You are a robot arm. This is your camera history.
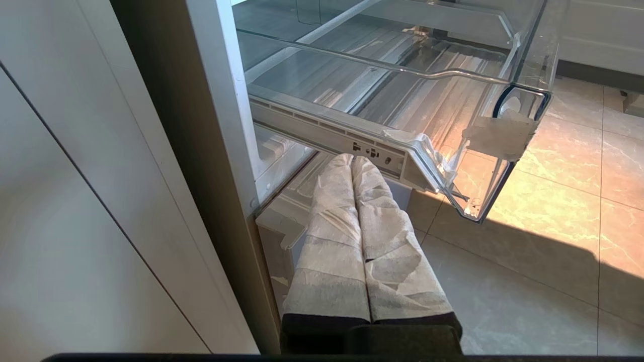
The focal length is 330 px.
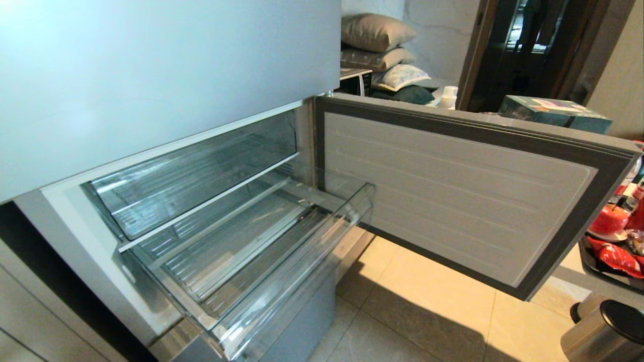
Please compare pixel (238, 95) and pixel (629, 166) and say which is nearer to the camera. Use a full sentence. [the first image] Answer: In the comparison between pixel (238, 95) and pixel (629, 166), the closer to the camera is pixel (238, 95).
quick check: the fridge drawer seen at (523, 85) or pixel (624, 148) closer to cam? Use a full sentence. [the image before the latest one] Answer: Measured from the camera, the closer of the fridge drawer seen at (523, 85) and pixel (624, 148) is the fridge drawer seen at (523, 85).
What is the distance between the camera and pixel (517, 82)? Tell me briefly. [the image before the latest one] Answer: The camera is separated from pixel (517, 82) by 0.218 meters.
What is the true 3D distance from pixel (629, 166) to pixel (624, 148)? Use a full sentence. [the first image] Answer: The direct distance between pixel (629, 166) and pixel (624, 148) works out to 0.155 meters.
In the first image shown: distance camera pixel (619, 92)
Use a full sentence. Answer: From where the picture was taken, pixel (619, 92) is about 2.058 meters away.
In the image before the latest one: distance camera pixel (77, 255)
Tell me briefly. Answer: Pixel (77, 255) lies at roughly 0.229 meters from the camera.
